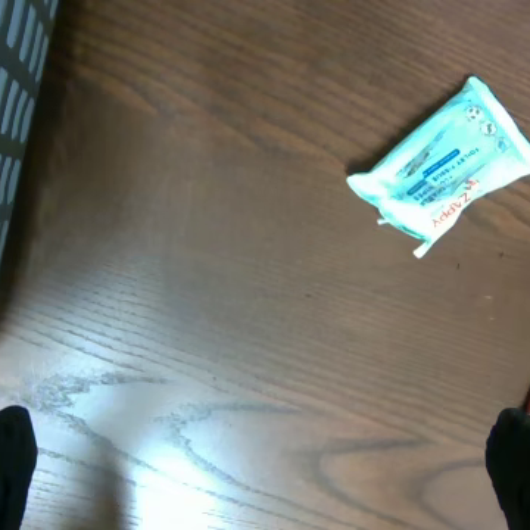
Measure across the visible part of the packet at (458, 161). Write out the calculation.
True size ~ 12.0 cm
Endpoints: (384, 223), (511, 118)
Size in pixels = sqrt((511 - 384)**2 + (223 - 118)**2) = 165 px
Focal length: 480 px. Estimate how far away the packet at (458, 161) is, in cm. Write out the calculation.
Depth = focal length * true size / size in pixels = 480 * 12.0 / 165 = 34.9 cm
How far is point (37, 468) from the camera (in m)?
0.345
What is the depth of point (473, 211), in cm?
38.3
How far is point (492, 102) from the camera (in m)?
0.346
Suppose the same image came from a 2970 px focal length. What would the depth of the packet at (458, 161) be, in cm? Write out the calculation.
Depth = focal length * true size / size in pixels = 2970 * 12.0 / 165 = 216.0 cm
